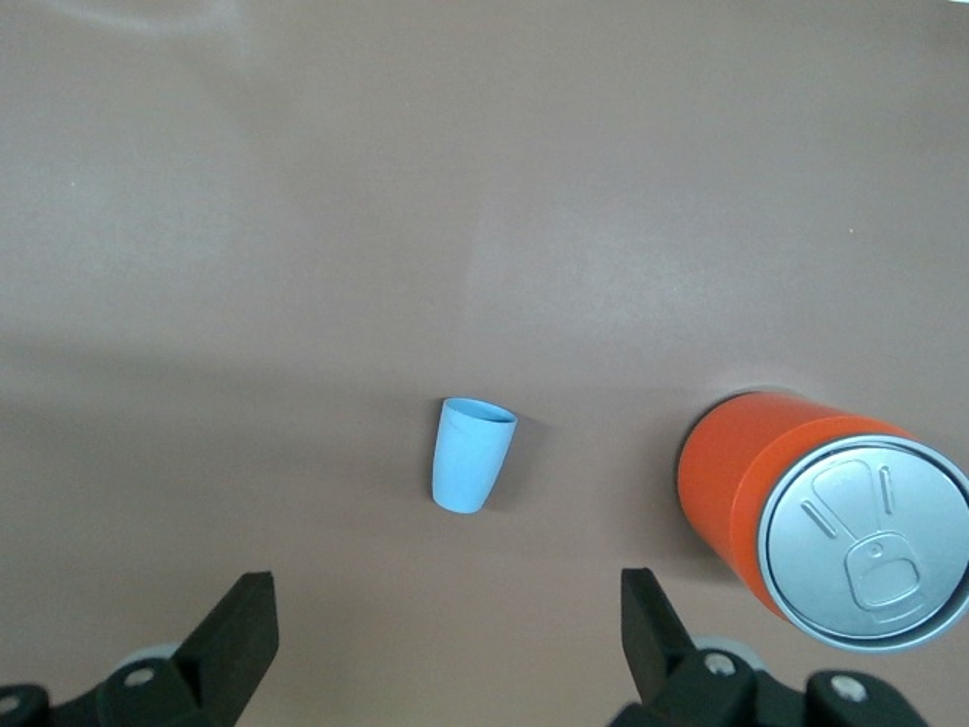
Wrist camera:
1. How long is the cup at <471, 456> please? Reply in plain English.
around 4.7 inches
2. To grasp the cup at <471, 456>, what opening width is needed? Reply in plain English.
It's about 2.9 inches across.
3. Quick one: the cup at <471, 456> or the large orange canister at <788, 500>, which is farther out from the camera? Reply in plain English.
The cup is further away.
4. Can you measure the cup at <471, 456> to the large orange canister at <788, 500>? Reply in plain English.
The distance is about 11.2 inches.
